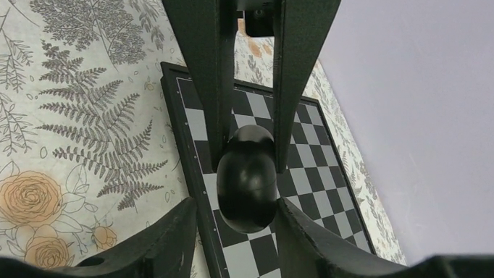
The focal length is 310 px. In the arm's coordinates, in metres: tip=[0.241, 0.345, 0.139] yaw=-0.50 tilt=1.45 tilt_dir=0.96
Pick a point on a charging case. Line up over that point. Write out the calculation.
Charging case: pixel (245, 179)
Where the gripper would land: (118, 257)
Error right in the image ≈ -0.015 m (as if seen from straight overhead; perspective puts the point's pixel right of the landing spot)
Error up in the image ≈ -0.002 m
Image right, in the arm's axes = (cos(yaw), sin(yaw)) = (cos(-0.50), sin(-0.50)) = (0.878, -0.479)
Image up, in the arm's axes = (-sin(yaw), cos(yaw)) = (0.479, 0.878)
Move = error right · image right + error up · image up = -0.015 · (0.878, -0.479) + (-0.002) · (0.479, 0.878) = (-0.014, 0.005) m
Goal = tip + move = (0.241, 0.345) + (-0.014, 0.005) = (0.227, 0.350) m
Length of the move = √((-0.014)² + 0.005²) = 0.015 m
Lined up before moving (within 0.02 m)? 0.015 < 0.02, so yes
